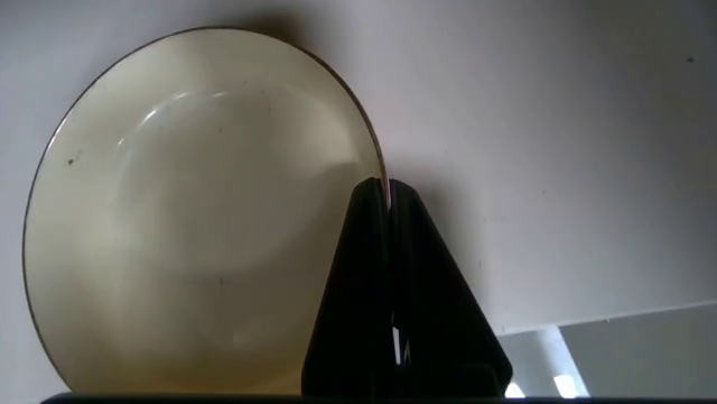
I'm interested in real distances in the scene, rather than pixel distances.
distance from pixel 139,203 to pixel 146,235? 16 millimetres
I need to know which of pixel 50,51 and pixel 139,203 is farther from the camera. pixel 50,51
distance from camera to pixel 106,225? 186 millimetres
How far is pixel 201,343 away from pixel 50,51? 195 millimetres
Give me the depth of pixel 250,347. 165 millimetres
